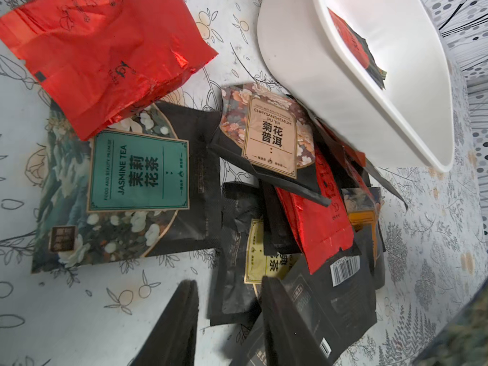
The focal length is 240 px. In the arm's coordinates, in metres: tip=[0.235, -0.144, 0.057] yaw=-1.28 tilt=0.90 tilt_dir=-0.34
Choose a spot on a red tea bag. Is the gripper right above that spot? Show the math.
Red tea bag: pixel (108, 41)
Going straight down, the gripper lands at: (174, 266)
Error right in the picture ≈ -0.046 m
Error up in the picture ≈ 0.097 m
Picture right, in the arm's axes = (cos(yaw), sin(yaw)) = (cos(-1.28), sin(-1.28)) = (0.287, -0.958)
Picture up, in the arm's axes = (-sin(yaw), cos(yaw)) = (0.958, 0.287)
Move = error right × picture right + error up × picture up = -0.046 × (0.287, -0.958) + 0.097 × (0.958, 0.287) = (0.080, 0.072) m
Goal = tip + move = (0.235, -0.144) + (0.080, 0.072) = (0.315, -0.072) m
Length of the move = √(0.080² + 0.072²) = 0.108 m
Lined up (within 0.02 m)? 0.108 ≥ 0.02, so no
